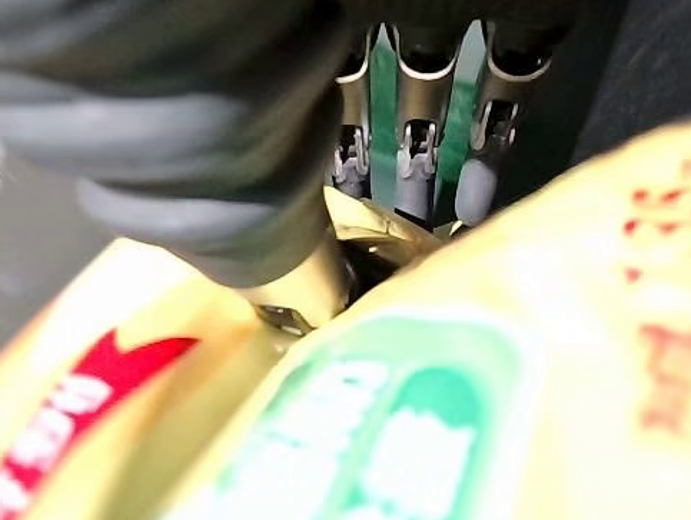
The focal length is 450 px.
Q: What distance is the point at x=283, y=204 from the camera at? Tell me briefly.
A: The point at x=283, y=204 sits about 61 mm away.
Q: What distance separates the point at x=283, y=204 from the point at x=664, y=366? Tell me briefly.
A: They're about 53 mm apart.
Q: Does the camera see the point at x=515, y=275 from a shorter distance than the point at x=527, y=43?
A: yes
Q: So how far away from us is the point at x=664, y=366 in this picture? Tell me briefly.
A: 57 mm.
Q: Between the point at x=515, y=275 and the point at x=527, y=43, how far is it? Tell me briefly.
A: My estimate is 65 mm.
